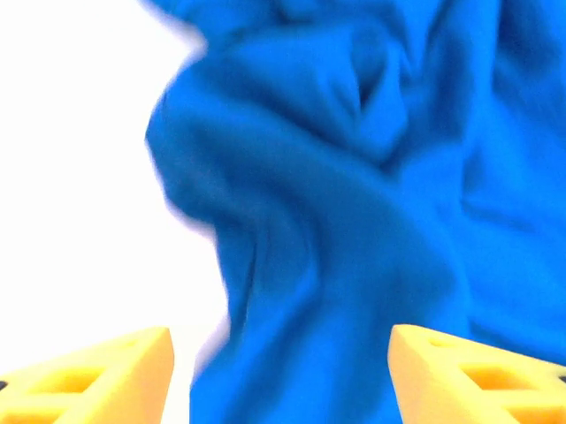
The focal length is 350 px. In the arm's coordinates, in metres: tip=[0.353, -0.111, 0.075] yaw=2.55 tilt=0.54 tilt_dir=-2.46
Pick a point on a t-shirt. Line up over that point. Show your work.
T-shirt: pixel (354, 220)
Spot straight below the gripper: (257, 303)
Gap right in the image ≈ 0.039 m
Gap up in the image ≈ 0.035 m
Image right, in the arm's axes = (cos(yaw), sin(yaw)) = (cos(2.55), sin(2.55)) = (-0.830, 0.558)
Image up, in the arm's axes = (-sin(yaw), cos(yaw)) = (-0.558, -0.830)
Move = gap right · image right + gap up · image up = 0.039 · (-0.830, 0.558) + 0.035 · (-0.558, -0.830) = (-0.052, -0.007) m
Goal = tip + move = (0.353, -0.111) + (-0.052, -0.007) = (0.301, -0.118) m
Distance to move = √((-0.052)² + (-0.007)²) = 0.052 m
Lined up before moving (within 0.02 m)? 0.052 ≥ 0.02, so no
